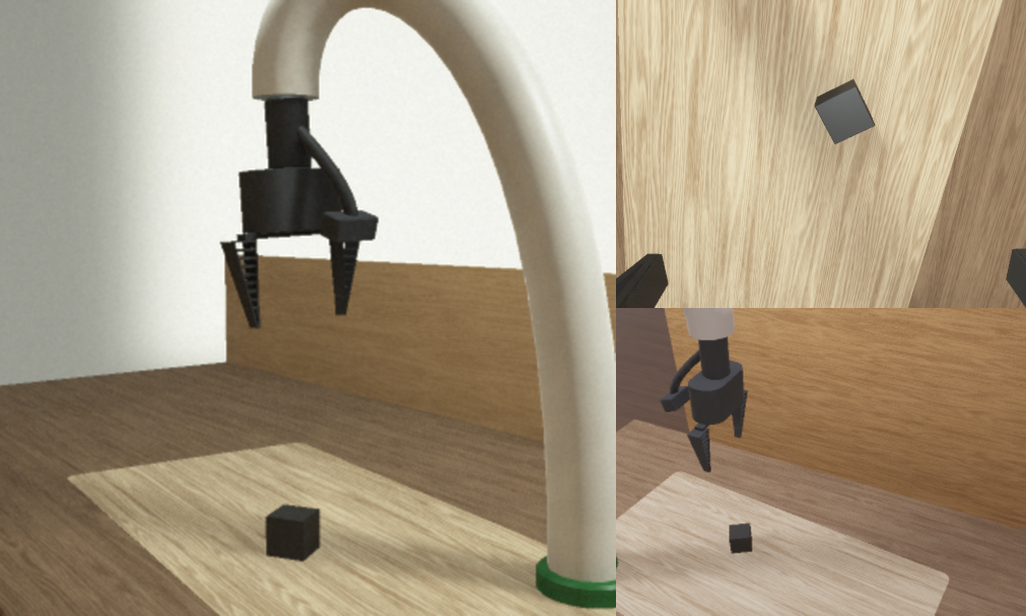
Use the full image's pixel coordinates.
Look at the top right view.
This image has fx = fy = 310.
The TCP must translate sideways to align with the cube, by 0.6 inches right.
Projected onto the approach axis, the distance from the fingertips to the cube comes to 7.8 inches.
